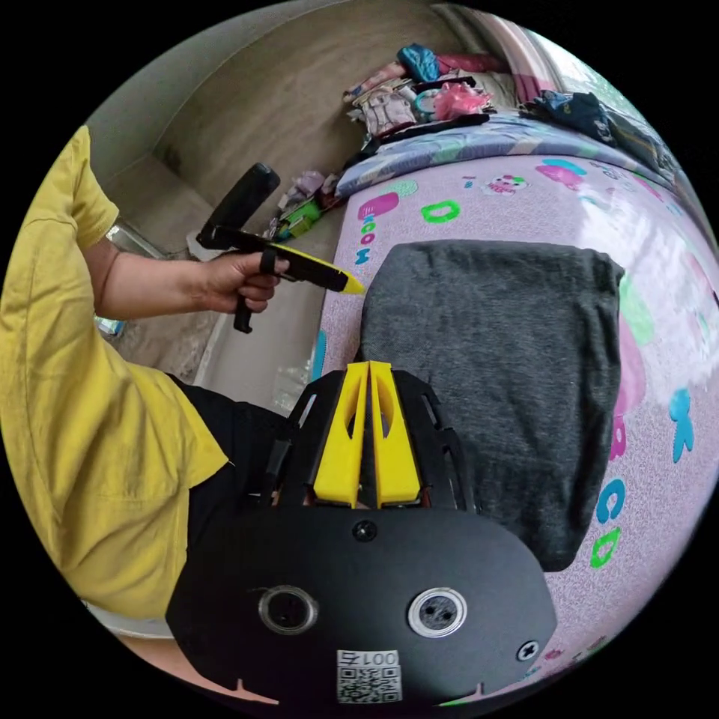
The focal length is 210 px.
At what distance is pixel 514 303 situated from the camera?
8.59 inches

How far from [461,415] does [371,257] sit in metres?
0.366

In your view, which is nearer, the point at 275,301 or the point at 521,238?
the point at 521,238

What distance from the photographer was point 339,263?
46.3cm

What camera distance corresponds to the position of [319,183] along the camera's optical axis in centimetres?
215.6

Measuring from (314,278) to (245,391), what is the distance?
184.4 cm

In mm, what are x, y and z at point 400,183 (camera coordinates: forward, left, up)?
(534, -126, 608)

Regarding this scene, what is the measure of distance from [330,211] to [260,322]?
6.054 feet

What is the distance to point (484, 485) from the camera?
146 millimetres

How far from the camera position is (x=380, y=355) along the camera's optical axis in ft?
0.844

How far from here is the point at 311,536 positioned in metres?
0.043

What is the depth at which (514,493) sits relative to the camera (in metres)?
0.131

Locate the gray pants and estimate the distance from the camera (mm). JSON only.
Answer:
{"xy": [502, 374], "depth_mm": 188}

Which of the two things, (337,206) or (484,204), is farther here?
(337,206)

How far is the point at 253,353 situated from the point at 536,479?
2.166 m

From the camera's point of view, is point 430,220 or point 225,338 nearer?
point 430,220

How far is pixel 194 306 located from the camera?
21.9cm

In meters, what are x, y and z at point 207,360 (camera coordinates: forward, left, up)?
(2.314, 2.003, 0.086)
